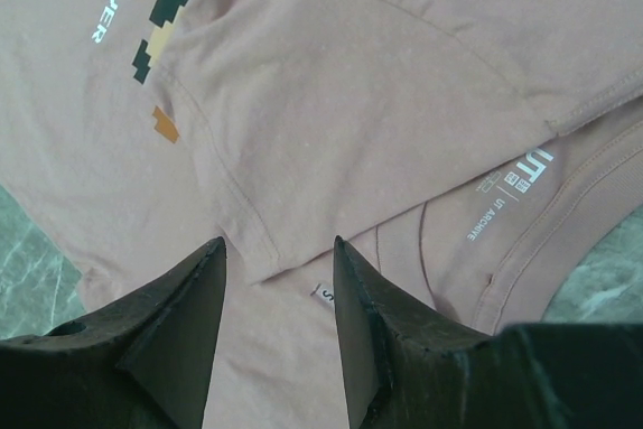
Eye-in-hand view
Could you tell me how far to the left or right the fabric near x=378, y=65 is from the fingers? 50 mm right.
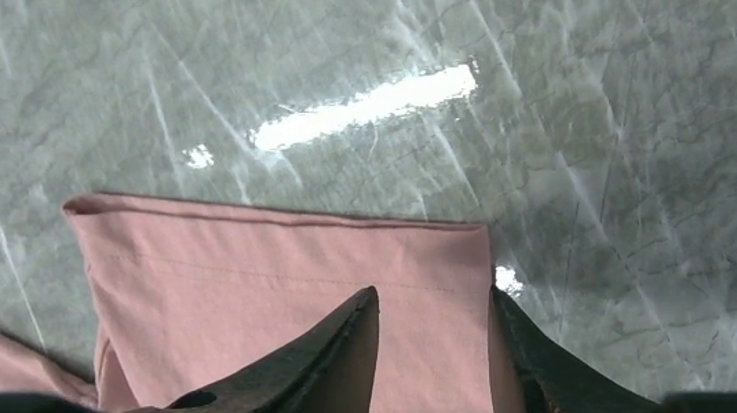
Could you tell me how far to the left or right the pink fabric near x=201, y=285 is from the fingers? 90 mm left.
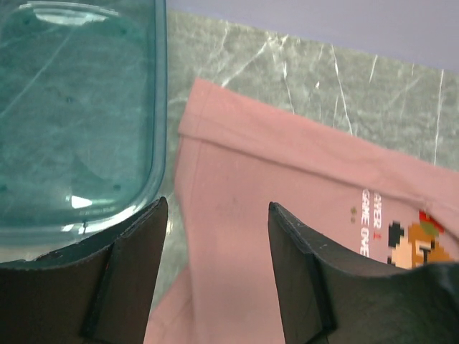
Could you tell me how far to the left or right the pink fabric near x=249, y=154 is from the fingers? 33 mm right.
